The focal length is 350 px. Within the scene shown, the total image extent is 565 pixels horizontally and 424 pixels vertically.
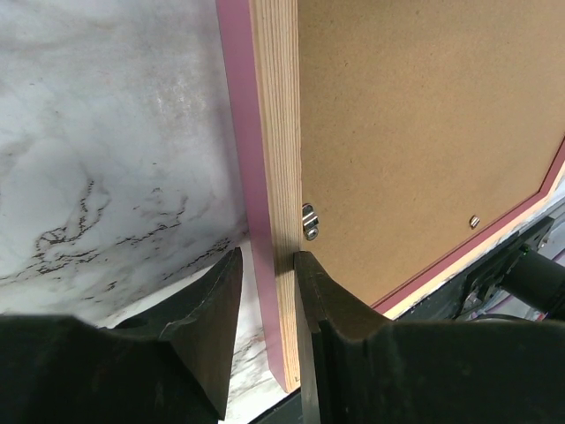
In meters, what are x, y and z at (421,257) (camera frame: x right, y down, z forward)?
(0.101, 0.031, 0.255)

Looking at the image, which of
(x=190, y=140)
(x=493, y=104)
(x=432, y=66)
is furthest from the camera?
(x=493, y=104)

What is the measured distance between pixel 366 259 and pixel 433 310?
0.22 meters

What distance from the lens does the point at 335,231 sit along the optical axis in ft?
0.58

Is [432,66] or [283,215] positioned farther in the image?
[432,66]

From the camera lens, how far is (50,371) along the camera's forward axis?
1.22 inches

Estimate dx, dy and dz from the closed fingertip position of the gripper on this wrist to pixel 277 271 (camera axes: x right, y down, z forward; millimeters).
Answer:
(3, 5, 0)

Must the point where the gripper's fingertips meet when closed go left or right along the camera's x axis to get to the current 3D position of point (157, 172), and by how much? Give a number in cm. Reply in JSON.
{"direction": "left", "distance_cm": 3.7}

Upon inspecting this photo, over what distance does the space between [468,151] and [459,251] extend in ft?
0.35

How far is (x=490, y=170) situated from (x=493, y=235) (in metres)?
0.09

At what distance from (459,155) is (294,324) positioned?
14.2 centimetres

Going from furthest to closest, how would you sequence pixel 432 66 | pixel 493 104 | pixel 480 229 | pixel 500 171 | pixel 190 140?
pixel 480 229, pixel 500 171, pixel 493 104, pixel 432 66, pixel 190 140

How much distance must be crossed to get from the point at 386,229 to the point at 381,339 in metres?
0.17

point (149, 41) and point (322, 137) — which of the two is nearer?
point (149, 41)

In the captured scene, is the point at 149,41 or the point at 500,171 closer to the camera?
the point at 149,41

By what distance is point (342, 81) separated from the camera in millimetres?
129

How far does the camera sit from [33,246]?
0.10 meters

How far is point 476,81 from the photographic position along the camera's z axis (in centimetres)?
18.2

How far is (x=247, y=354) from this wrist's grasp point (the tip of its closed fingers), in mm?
85

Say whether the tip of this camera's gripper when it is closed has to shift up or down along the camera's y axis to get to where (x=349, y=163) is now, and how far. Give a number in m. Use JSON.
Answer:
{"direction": "up", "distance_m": 0.042}

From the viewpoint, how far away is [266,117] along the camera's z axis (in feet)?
0.35

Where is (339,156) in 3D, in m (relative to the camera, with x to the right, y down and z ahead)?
(0.023, -0.026, 0.149)

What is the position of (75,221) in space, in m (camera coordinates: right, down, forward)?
(-0.066, 0.002, 0.109)

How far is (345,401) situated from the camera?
0.177ft

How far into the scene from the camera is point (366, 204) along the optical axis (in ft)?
0.59

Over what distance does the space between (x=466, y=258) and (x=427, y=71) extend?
0.20m

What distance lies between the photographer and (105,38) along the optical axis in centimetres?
9.0
